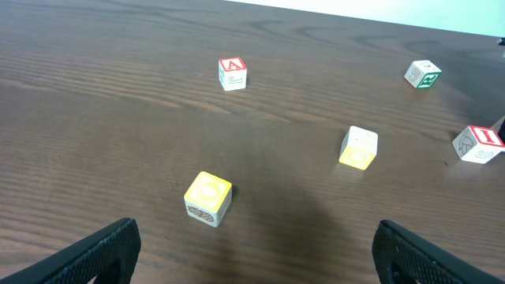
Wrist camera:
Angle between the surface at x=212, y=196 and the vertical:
87°
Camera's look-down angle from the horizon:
49°
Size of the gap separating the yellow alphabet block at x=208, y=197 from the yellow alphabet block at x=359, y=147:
125 mm
